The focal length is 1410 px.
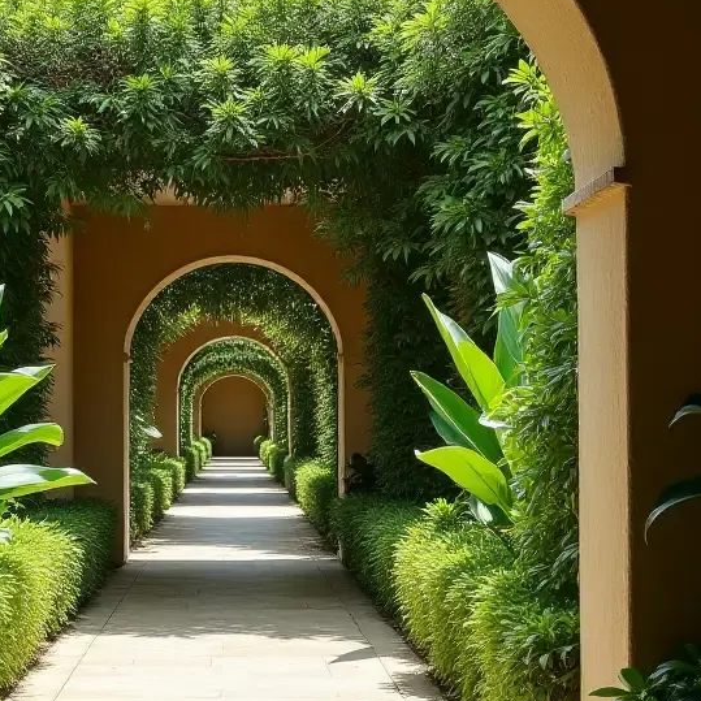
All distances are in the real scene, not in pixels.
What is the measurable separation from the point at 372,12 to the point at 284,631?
4113mm

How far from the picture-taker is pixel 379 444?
11.7 meters

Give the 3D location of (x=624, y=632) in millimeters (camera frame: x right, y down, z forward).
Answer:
(732, 757, 3846)

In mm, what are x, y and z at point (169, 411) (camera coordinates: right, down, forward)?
(-3234, 1094, 25107)

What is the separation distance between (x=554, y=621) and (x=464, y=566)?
178 centimetres

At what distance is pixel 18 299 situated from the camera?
408 inches

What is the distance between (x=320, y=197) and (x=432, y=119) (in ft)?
4.10

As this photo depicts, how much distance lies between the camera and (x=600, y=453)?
416cm

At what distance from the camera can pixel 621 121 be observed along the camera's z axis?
152 inches

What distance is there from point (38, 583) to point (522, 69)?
3.43m

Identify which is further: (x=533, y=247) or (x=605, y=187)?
(x=533, y=247)

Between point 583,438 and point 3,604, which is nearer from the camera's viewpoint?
point 583,438

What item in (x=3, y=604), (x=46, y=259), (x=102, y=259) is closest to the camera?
(x=3, y=604)

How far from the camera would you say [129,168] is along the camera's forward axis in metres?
9.59

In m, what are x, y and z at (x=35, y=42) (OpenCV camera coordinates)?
(-2.10, -2.06, 9.32)

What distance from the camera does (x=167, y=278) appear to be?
1353 cm

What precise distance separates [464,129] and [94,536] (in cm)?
413

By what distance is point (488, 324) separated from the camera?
26.9 feet

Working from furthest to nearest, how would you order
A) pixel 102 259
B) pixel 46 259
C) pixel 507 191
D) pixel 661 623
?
pixel 102 259 → pixel 46 259 → pixel 507 191 → pixel 661 623

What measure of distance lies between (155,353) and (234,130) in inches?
335

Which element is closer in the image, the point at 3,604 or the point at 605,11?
the point at 605,11

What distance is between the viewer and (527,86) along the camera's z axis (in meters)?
6.24

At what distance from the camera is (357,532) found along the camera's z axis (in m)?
11.4
